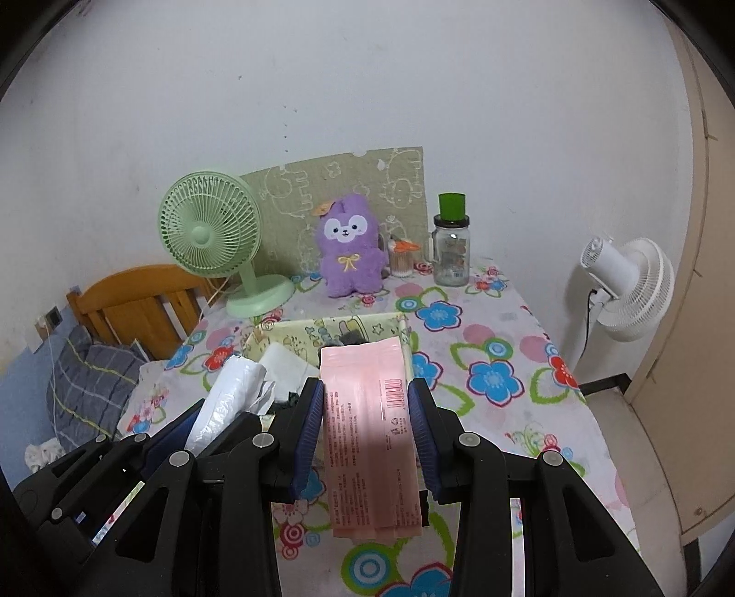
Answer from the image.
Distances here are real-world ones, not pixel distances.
straight-line distance pixel (306, 169) to pixel (288, 423): 62.0 cm
proximity winner pixel (128, 326) vs pixel (470, 141): pixel (470, 141)
camera-to-pixel (195, 439) distance: 10.9 cm
pixel (554, 232) z distance from camera: 61.6 cm
pixel (128, 326) / pixel (554, 232) distance: 146.4 cm
nearest to cam (pixel (288, 423)|pixel (571, 449)): pixel (288, 423)
